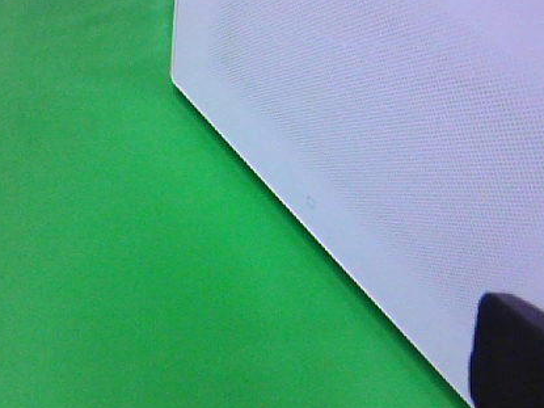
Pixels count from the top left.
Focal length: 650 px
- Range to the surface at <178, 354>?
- 387 millimeters.
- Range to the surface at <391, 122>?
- 336 millimeters.
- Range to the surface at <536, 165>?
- 280 millimeters.
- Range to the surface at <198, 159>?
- 483 millimeters.
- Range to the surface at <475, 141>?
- 300 millimeters.
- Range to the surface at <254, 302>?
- 417 millimeters.
